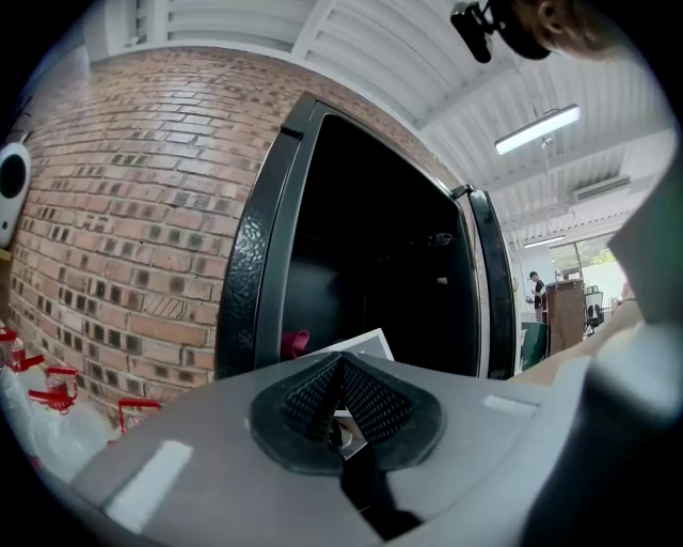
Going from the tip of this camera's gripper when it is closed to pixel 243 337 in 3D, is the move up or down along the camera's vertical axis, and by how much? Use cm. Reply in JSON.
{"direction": "up", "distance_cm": 2.0}

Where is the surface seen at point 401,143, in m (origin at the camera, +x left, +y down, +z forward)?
(-0.477, -1.017, 1.028)

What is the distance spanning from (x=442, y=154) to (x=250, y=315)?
2.57m

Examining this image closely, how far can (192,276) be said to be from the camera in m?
0.33

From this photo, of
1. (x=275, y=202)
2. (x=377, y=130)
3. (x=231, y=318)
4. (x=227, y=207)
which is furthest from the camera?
(x=227, y=207)

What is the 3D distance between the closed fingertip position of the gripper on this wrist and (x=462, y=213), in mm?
359

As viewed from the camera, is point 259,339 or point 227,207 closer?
point 259,339

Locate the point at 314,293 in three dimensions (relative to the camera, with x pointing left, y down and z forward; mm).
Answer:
(73, 56, 429)

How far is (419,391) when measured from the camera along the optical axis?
0.06m

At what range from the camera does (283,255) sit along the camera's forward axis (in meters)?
0.09

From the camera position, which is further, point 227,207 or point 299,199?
point 227,207

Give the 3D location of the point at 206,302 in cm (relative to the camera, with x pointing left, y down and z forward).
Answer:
(34.6, 7.8, 34.0)

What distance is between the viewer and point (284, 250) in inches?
3.70

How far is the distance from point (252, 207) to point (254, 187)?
16mm

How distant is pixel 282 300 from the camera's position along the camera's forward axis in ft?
0.29

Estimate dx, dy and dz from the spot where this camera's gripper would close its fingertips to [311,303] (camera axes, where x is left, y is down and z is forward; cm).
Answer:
(8.8, 3.0, 31.0)

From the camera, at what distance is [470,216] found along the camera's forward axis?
28.5 centimetres

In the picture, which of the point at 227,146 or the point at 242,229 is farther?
the point at 227,146

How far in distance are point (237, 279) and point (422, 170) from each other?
299 millimetres

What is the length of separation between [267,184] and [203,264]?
1.330 feet

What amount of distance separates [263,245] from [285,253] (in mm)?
14

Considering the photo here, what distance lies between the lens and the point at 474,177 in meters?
2.01

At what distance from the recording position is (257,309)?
80mm

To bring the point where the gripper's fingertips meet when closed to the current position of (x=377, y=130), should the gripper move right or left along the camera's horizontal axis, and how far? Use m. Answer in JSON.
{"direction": "right", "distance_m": 0.044}

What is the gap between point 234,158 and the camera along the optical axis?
420 millimetres

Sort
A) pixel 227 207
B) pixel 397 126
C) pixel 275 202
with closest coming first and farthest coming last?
pixel 275 202 < pixel 227 207 < pixel 397 126

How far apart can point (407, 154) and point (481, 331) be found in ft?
1.08
